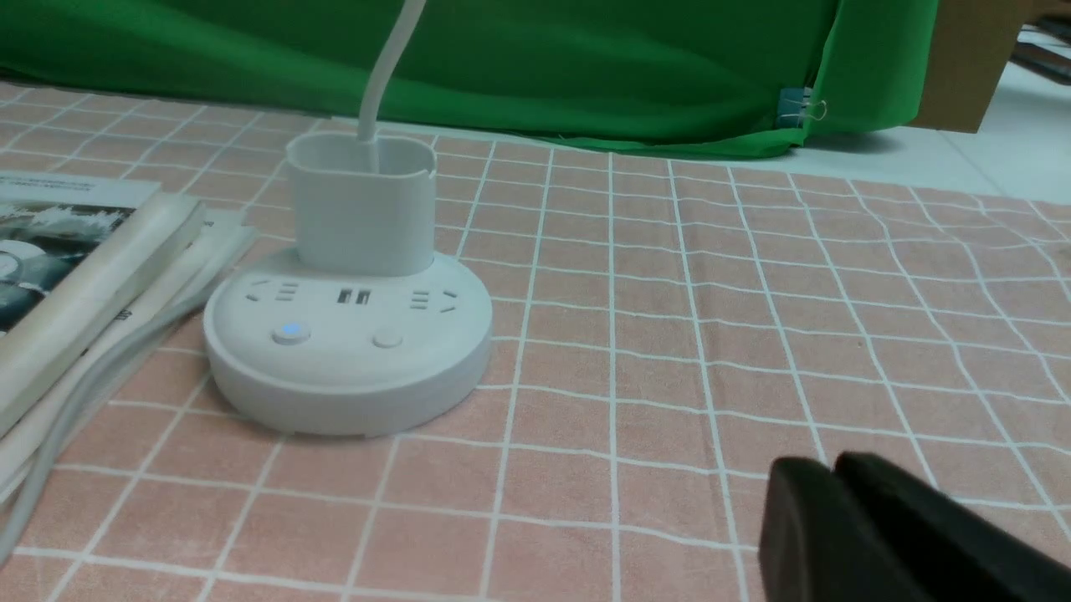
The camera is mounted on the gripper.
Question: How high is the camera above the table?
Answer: 242 mm.

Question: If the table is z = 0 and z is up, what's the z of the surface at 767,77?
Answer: 63 mm.

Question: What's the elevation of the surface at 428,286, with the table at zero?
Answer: 32 mm.

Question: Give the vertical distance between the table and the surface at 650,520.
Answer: 0 mm.

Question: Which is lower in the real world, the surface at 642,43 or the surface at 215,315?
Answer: The surface at 215,315.

